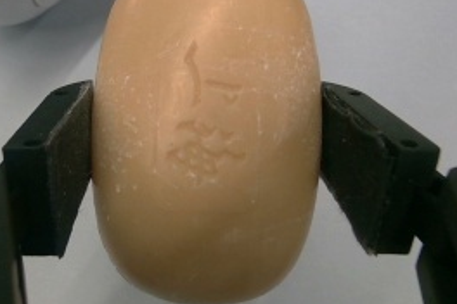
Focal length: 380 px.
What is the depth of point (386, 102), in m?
0.185
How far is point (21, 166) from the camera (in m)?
0.072
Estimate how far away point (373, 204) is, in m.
0.078
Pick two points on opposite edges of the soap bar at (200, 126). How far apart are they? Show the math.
True size ≈ 5.7 cm
Endpoints: (92, 126), (319, 126)
Size in pixels = 319 − 92 = 227 px
